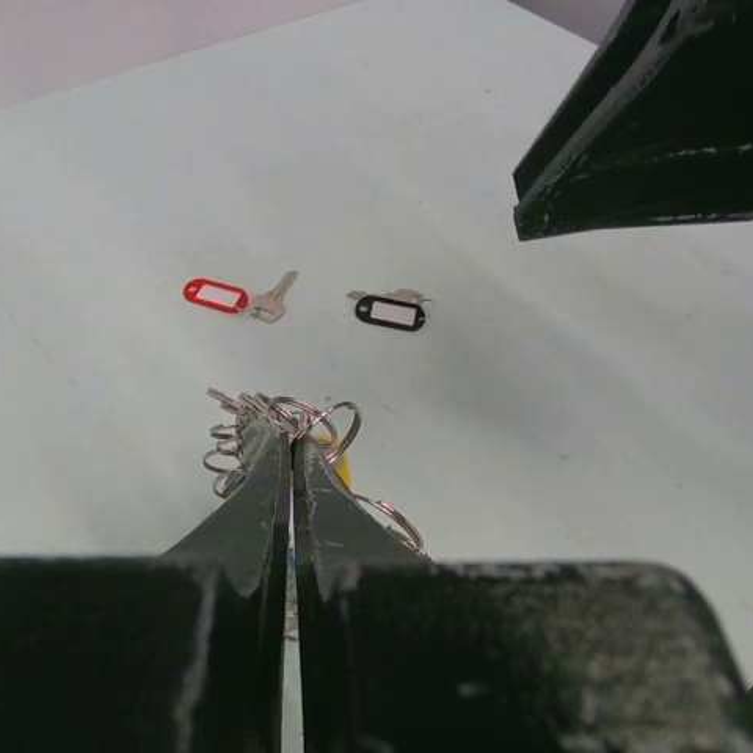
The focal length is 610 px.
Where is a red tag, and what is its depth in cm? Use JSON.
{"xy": [210, 294], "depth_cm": 43.8}
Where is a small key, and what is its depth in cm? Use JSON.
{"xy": [267, 306], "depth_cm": 43.2}
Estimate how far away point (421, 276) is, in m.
0.453
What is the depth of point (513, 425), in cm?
37.5
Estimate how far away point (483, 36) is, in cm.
68.3
